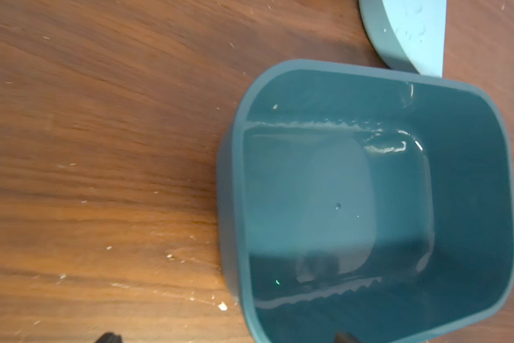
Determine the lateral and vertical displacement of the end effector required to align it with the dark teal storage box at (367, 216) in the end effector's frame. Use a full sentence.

To center the dark teal storage box at (367, 216) on the tool axis, the gripper moves 13.2 centimeters right and 5.4 centimeters down.

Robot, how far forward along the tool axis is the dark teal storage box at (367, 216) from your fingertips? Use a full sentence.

The along-axis distance from the fingertips to the dark teal storage box works out to 14.5 centimeters.

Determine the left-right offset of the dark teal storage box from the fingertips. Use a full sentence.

The arm's lateral step to align the jaws with the dark teal storage box is 13.2 centimeters right.

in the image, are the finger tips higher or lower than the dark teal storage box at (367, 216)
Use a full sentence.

The finger tips are lower in the image.

